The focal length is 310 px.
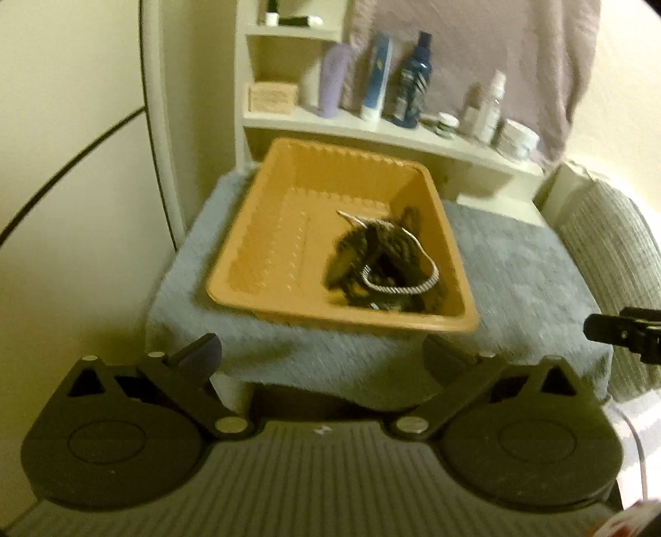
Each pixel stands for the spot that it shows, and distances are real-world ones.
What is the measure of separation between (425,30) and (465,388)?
46.2 cm

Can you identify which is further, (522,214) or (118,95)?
(522,214)

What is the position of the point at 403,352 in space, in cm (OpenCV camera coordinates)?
(7.7, 8.3, 27.7)

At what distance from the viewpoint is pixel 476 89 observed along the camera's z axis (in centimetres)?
38.6

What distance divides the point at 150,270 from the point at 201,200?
17.7 centimetres

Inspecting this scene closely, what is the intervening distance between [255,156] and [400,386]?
38.8cm

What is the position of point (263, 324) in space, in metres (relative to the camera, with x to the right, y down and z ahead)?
(-0.052, 0.055, 0.276)

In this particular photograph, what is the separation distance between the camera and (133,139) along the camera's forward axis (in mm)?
380

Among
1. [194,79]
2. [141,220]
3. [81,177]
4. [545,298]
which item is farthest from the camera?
[141,220]

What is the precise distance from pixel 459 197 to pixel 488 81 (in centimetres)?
21.1

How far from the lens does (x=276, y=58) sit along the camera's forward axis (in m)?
0.388

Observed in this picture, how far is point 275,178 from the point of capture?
349 mm

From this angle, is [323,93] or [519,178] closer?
[323,93]

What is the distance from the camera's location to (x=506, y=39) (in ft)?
1.027

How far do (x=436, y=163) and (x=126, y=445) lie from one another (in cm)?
54.2

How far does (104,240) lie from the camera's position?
0.359 metres

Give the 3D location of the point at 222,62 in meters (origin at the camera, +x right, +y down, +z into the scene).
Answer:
(-0.157, -0.319, 0.398)

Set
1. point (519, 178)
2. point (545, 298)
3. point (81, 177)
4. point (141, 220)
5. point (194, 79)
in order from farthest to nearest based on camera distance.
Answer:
point (519, 178)
point (141, 220)
point (194, 79)
point (545, 298)
point (81, 177)

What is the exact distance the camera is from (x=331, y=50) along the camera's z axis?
0.336 metres

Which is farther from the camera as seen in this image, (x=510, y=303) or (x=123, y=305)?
(x=123, y=305)

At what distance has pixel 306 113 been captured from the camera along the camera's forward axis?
0.405 meters

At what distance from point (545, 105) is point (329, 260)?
0.464m

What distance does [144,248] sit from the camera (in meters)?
0.482
